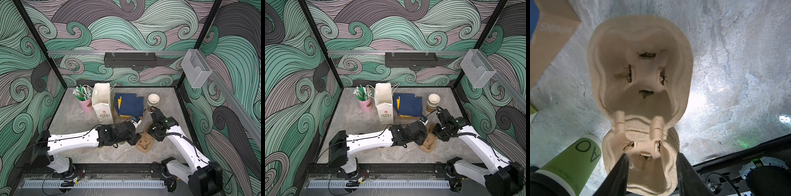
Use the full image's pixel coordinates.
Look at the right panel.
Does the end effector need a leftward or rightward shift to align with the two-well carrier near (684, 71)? right
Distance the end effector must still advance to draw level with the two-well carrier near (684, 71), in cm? 3.8 cm
